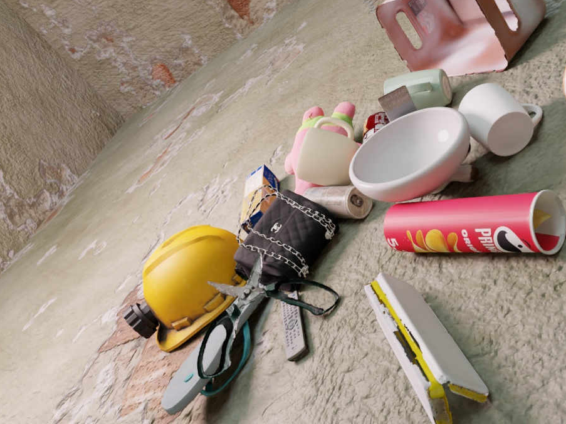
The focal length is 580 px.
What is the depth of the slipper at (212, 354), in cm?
87.1
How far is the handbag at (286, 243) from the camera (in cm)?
91.7
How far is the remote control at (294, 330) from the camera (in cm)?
82.3
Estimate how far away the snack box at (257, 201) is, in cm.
116.7
